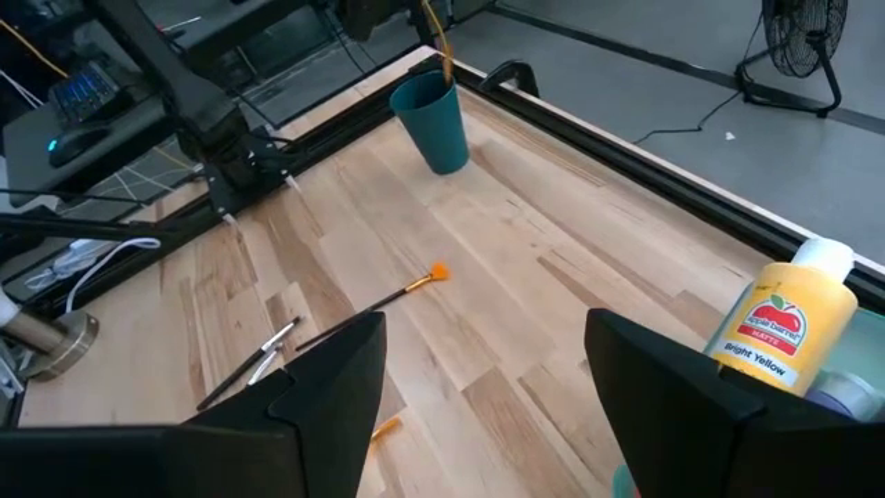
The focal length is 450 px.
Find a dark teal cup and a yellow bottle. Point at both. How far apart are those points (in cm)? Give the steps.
Dark teal cup: pixel (429, 123), depth ≈ 52.1 cm
Yellow bottle: pixel (791, 316), depth ≈ 24.7 cm
Offset in the image plane ≈ 28.1 cm
Depth offset = 52.1 - 24.7 = 27.4 cm
Total distance = √(offset in the image plane² + depth offset²) = √(28.1² + 27.4²) = 39.2 cm
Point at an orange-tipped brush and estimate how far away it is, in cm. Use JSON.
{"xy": [437, 274], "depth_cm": 47.5}
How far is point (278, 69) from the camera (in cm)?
343.8
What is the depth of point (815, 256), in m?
0.264
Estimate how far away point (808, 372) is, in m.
0.244
